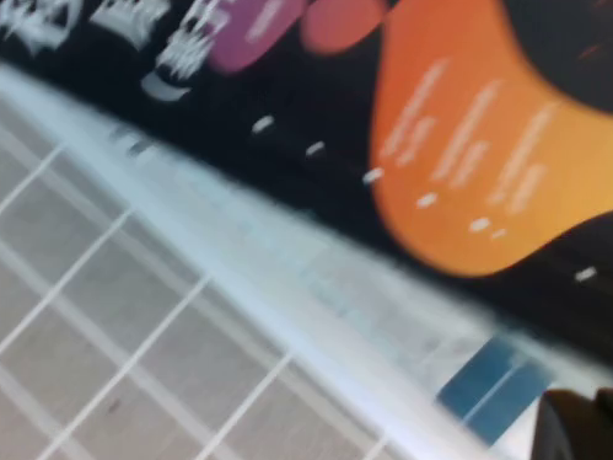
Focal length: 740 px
Pixel (527, 298) sits 19.7 centimeters from the camera.
Looking through the camera, the grid-cloth table at (49, 327) is about 30.4 centimeters away.
The estimated depth of pixel (521, 341) from the camera is 21.1 centimeters.
The distance from the camera to pixel (66, 229) minus the distance to pixel (417, 69) comes out to 9.5 centimeters.
The distance separating pixel (66, 229) and the grid-cloth table at (49, 327) is roughly 4.2 centimeters.
Pixel (249, 185) appears at a camera distance of 22.3 centimeters.
Pixel (204, 35) sits 23.7 centimeters from the camera.
